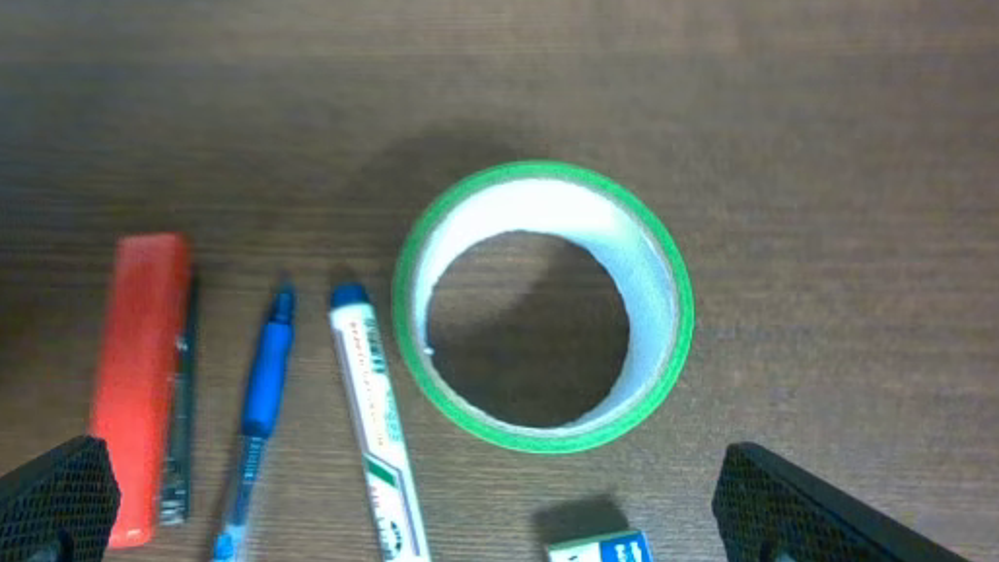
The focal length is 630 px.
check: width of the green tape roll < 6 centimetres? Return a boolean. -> false
